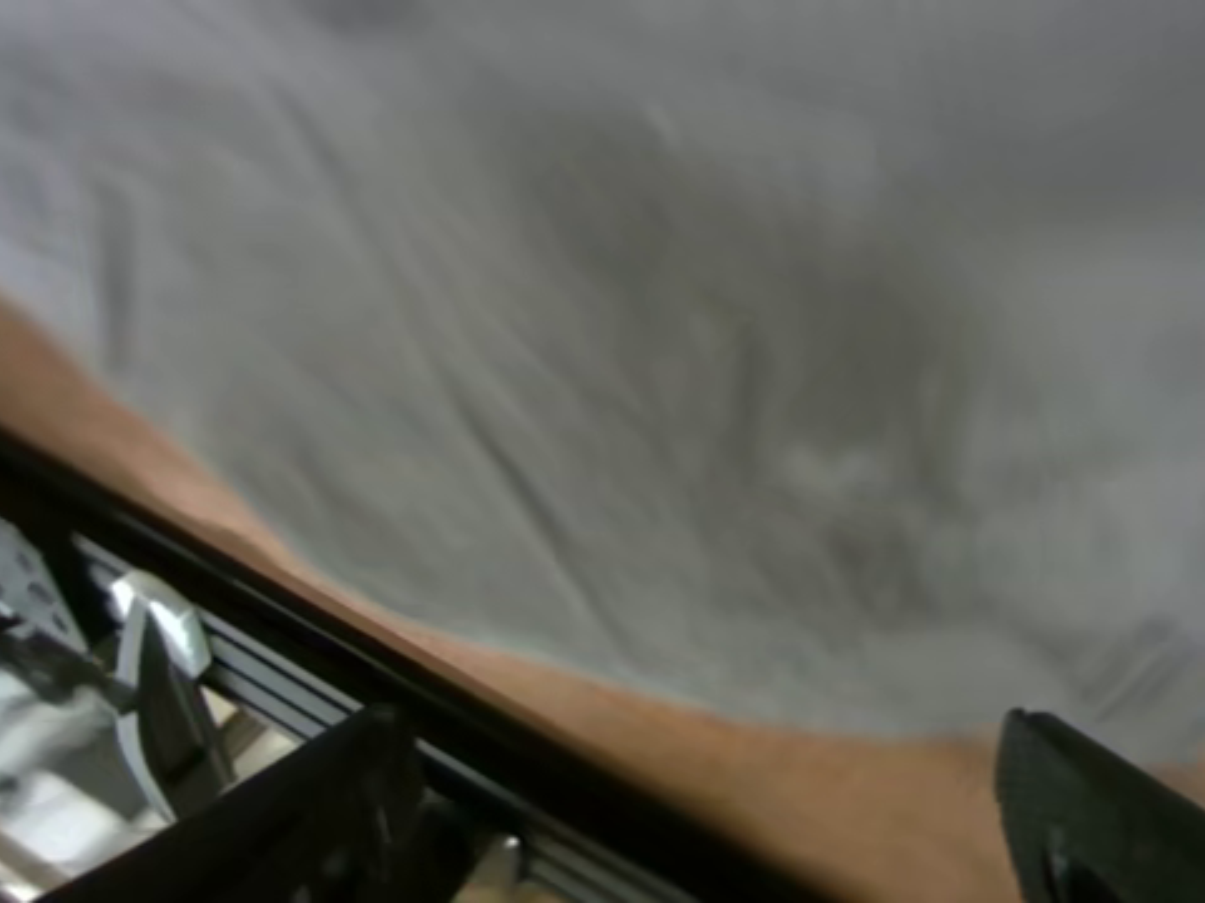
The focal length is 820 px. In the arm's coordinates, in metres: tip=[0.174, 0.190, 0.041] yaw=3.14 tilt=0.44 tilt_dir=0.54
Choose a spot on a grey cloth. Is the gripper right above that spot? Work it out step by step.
Grey cloth: pixel (869, 364)
Spot straight below the gripper: (832, 476)
Gap right in the image ~ 0.004 m
Gap up in the image ~ 0.023 m
Image right, in the arm's axes = (cos(yaw), sin(yaw)) = (cos(3.14), sin(3.14)) = (-1.000, 0.002)
Image up, in the arm's axes = (-sin(yaw), cos(yaw)) = (-0.002, -1.000)
Move = gap right * image right + gap up * image up = 0.004 * (-1.000, 0.002) + 0.023 * (-0.002, -1.000) = (-0.004, -0.023) m
New position = tip + move = (0.174, 0.190) + (-0.004, -0.023) = (0.170, 0.167) m
Length of the move = sqrt((-0.004)**2 + (-0.023)**2) = 0.023 m
Lined up (within 0.02 m)? 0.023 >= 0.02, so no
